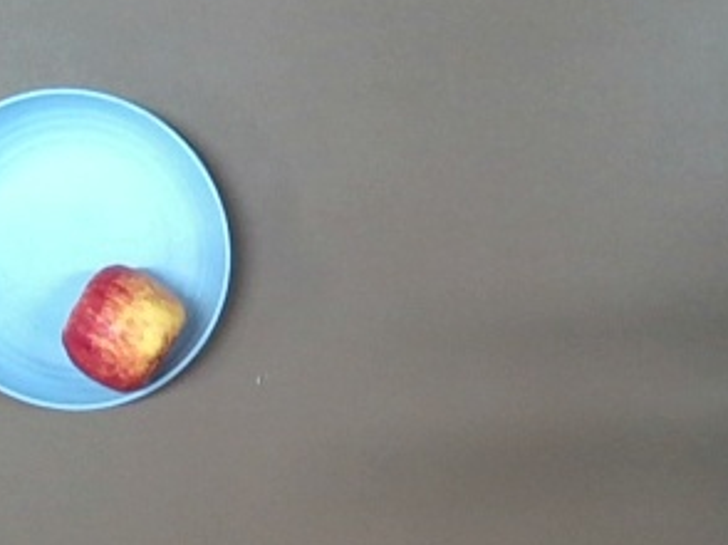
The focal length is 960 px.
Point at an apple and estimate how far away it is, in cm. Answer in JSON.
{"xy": [125, 325], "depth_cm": 55.7}
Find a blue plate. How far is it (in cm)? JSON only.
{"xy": [63, 184], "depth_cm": 60.6}
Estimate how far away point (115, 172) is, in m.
0.61
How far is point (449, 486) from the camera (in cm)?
66.1
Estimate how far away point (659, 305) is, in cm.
64.5
